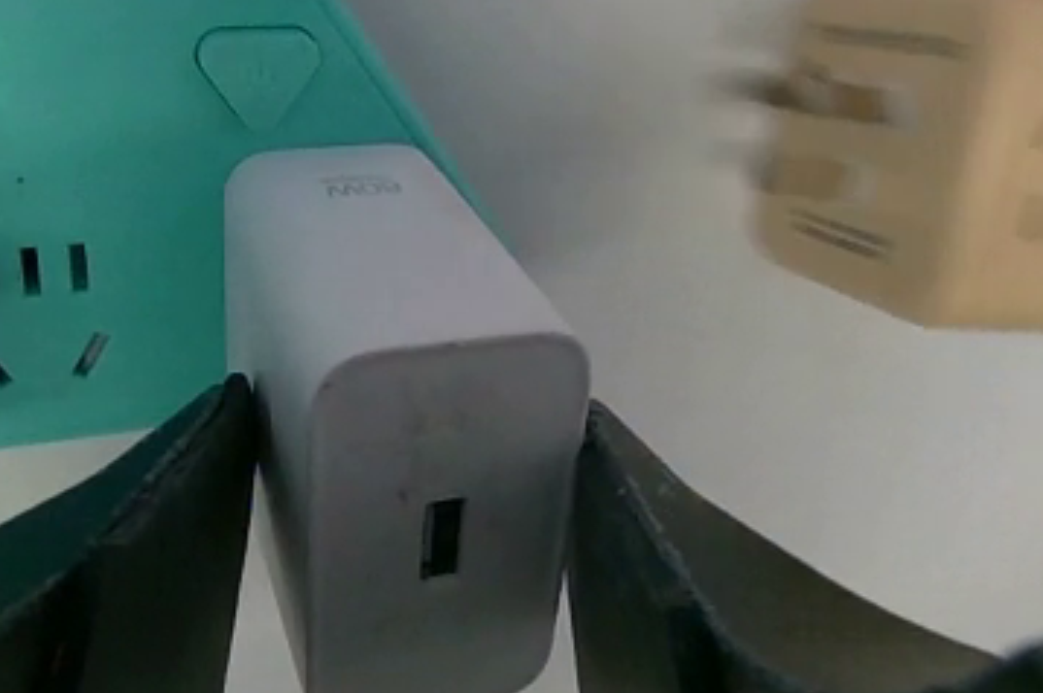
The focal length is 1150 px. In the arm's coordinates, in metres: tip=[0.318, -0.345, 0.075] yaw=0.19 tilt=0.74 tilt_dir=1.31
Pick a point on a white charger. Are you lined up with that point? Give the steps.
White charger: pixel (420, 379)
Where the gripper would land if lowered vertically: (408, 419)
Error right in the picture ≈ -0.009 m
Error up in the picture ≈ 0.016 m
Picture right, in the arm's axes = (cos(yaw), sin(yaw)) = (cos(0.19), sin(0.19)) = (0.982, 0.189)
Picture up, in the arm's axes = (-sin(yaw), cos(yaw)) = (-0.189, 0.982)
Move = error right · picture right + error up · picture up = -0.009 · (0.982, 0.189) + 0.016 · (-0.189, 0.982) = (-0.012, 0.014) m
Goal = tip + move = (0.318, -0.345) + (-0.012, 0.014) = (0.306, -0.331) m
Distance to move = √((-0.012)² + 0.014²) = 0.018 m
Lined up (within 0.02 m)? 0.018 < 0.02, so yes
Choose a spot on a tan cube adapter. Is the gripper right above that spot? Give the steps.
Tan cube adapter: pixel (997, 152)
Where the gripper would land if lowered vertically: (408, 419)
Error right in the picture ≈ 0.098 m
Error up in the picture ≈ 0.032 m
Picture right, in the arm's axes = (cos(yaw), sin(yaw)) = (cos(0.19), sin(0.19)) = (0.982, 0.189)
Picture up, in the arm's axes = (-sin(yaw), cos(yaw)) = (-0.189, 0.982)
Move = error right · picture right + error up · picture up = 0.098 · (0.982, 0.189) + 0.032 · (-0.189, 0.982) = (0.090, 0.050) m
Goal = tip + move = (0.318, -0.345) + (0.090, 0.050) = (0.408, -0.295) m
Distance to move = √(0.090² + 0.050²) = 0.103 m
Lined up (within 0.02 m)? 0.103 ≥ 0.02, so no
